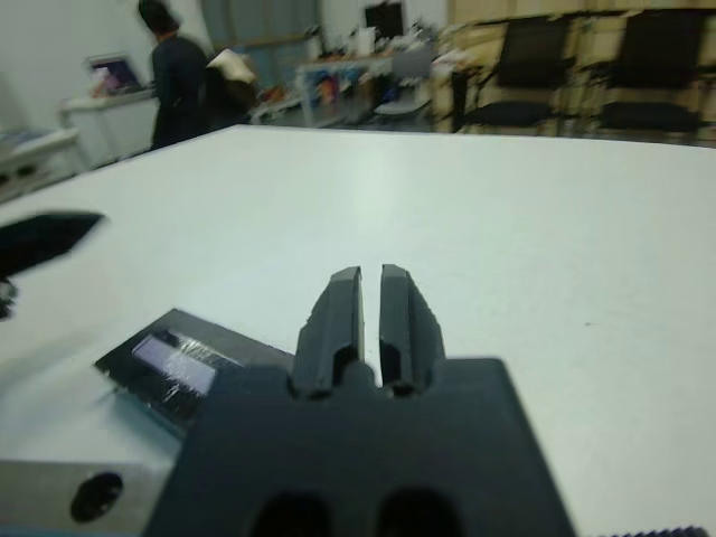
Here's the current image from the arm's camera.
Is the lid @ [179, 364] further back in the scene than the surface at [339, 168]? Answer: no
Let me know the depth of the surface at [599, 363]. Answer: About 18.0 cm.
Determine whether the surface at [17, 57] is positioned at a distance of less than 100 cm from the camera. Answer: no
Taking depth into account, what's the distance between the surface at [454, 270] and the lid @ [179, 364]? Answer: Roughly 19.8 cm.
